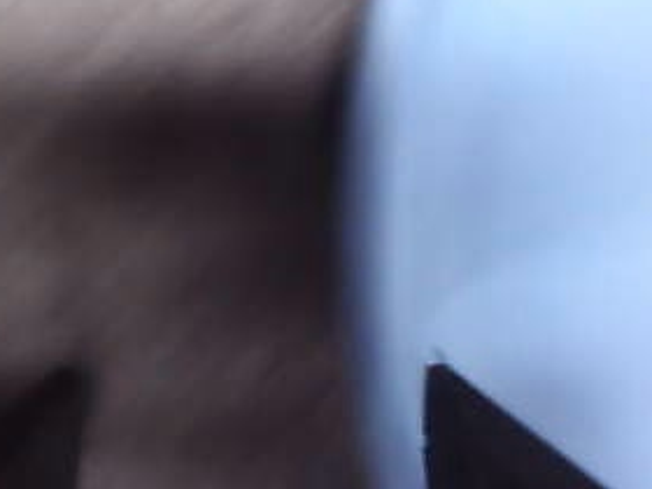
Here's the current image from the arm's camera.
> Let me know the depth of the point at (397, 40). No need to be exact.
13 cm
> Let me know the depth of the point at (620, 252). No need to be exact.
16 cm
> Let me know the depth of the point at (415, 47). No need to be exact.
14 cm
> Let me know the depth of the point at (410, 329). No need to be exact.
14 cm
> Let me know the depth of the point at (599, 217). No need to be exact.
15 cm
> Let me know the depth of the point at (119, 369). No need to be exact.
13 cm
